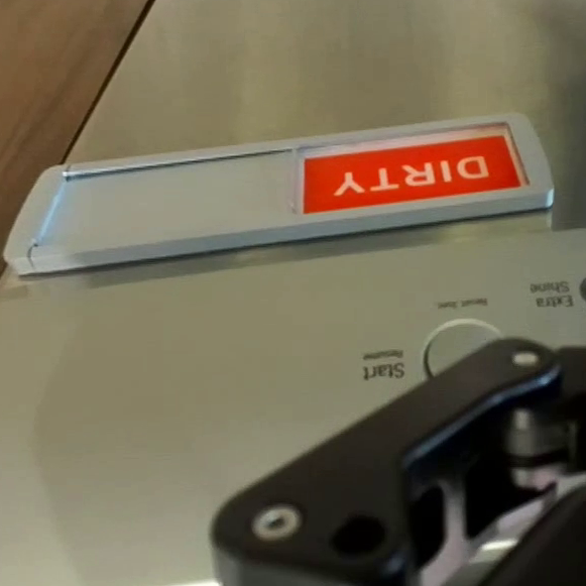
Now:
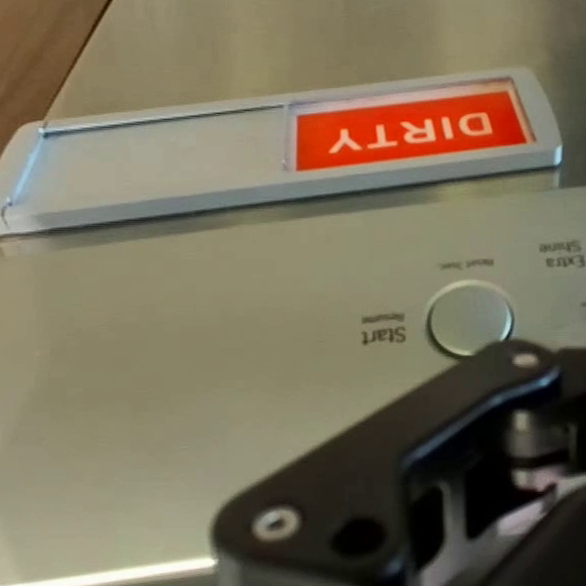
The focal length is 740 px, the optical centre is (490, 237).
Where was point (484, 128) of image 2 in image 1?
[481, 171]
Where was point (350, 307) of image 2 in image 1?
[353, 344]
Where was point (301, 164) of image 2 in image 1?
[307, 207]
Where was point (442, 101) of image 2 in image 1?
[441, 145]
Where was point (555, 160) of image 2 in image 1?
[547, 203]
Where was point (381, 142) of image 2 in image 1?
[384, 185]
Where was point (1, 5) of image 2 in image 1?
[24, 48]
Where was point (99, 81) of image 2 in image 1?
[117, 123]
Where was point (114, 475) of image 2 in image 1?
[132, 503]
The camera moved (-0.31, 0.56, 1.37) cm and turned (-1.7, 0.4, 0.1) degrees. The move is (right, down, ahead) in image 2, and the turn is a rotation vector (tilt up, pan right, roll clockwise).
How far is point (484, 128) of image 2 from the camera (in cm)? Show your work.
In image 1: (481, 171)
Lens distortion: small
With the camera's turn undone = (481, 171) rotated by (1.7, -0.4, -0.1) degrees = (476, 149)
Shift in y = 149 − 128 = 21 px
Pixels from centre = 149 − 237 = -88 px
Depth = (focal length × move down − pixels from centre × move ahead) ÷ shift = (740 × 0.56 − (-88) × 1.37) ÷ 21 = (414.4 − (-120.56)) ÷ 21 = 534.96 ÷ 21 = 25.5 cm
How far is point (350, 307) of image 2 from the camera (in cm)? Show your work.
In image 1: (353, 344)
Lens distortion: small
With the camera's turn undone = (353, 344) rotated by (1.7, -0.4, -0.1) degrees = (348, 322)
Shift in y = 322 − 307 = 15 px
Pixels from centre = 322 − 237 = 85 px
Depth = (focal length × move down − pixels from centre × move ahead) ÷ shift = (740 × 0.56 − 85 × 1.37) ÷ 15 = (414.4 − 116.45) ÷ 15 = 297.95 ÷ 15 = 19.9 cm
